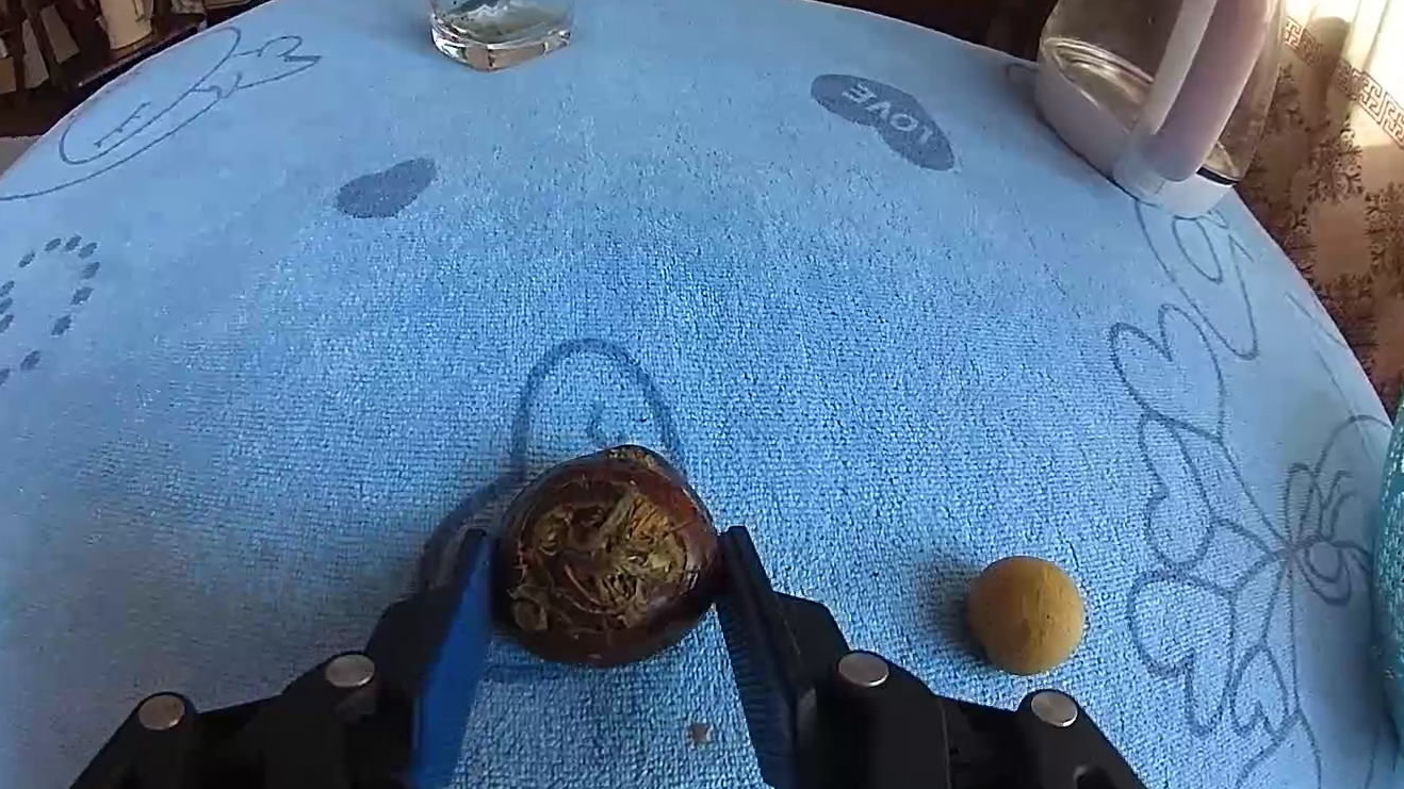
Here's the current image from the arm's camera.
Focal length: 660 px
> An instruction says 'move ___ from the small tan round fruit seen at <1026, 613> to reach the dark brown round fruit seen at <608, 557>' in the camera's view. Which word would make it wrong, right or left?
right
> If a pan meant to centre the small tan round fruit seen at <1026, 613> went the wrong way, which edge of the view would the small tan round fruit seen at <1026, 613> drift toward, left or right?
right
